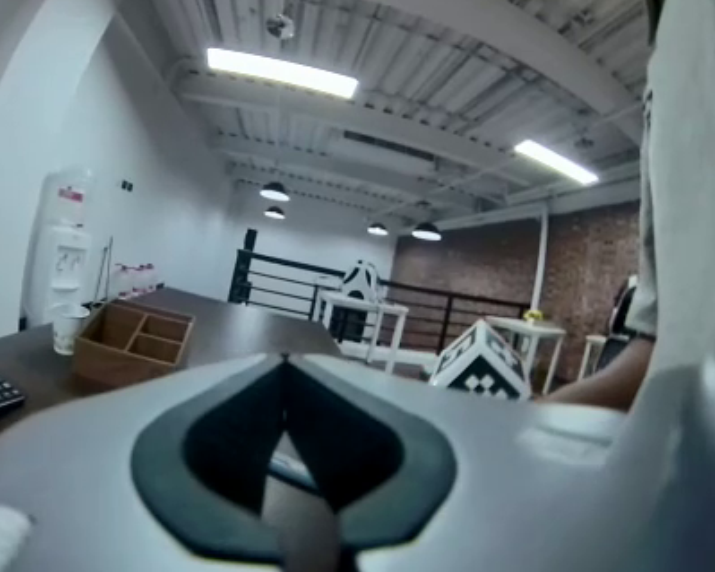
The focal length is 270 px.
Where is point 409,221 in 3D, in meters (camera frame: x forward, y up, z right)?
(4.645, 1.069, 0.909)

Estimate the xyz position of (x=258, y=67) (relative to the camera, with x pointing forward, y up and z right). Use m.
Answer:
(1.382, 1.492, -0.596)

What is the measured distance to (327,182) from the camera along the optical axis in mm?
4206

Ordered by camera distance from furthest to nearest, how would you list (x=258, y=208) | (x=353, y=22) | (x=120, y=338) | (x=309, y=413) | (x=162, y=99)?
1. (x=258, y=208)
2. (x=162, y=99)
3. (x=353, y=22)
4. (x=120, y=338)
5. (x=309, y=413)

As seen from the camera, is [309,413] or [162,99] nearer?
[309,413]

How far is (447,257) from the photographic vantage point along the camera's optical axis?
484.6 centimetres

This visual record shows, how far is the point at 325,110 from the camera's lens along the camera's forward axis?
2.52m

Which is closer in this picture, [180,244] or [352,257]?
[180,244]

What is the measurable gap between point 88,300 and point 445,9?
3.56 metres

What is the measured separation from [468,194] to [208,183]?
4304 mm

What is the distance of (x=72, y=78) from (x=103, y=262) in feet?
5.74

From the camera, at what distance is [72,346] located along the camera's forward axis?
32.2cm

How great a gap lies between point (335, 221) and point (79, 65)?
390.1 cm

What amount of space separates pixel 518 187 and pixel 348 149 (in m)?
2.63

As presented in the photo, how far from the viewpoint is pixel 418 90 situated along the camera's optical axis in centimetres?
225.8

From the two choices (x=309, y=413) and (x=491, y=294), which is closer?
(x=309, y=413)

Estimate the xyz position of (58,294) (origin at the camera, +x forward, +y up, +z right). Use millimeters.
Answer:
(1124, -182, -1934)

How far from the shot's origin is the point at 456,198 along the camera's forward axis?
430.3 cm

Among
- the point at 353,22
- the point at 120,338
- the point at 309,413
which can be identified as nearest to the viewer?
the point at 309,413

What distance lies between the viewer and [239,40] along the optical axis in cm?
160.2

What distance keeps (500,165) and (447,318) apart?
78.62 inches

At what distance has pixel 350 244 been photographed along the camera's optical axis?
4.48 metres

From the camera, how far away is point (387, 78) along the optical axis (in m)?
2.12
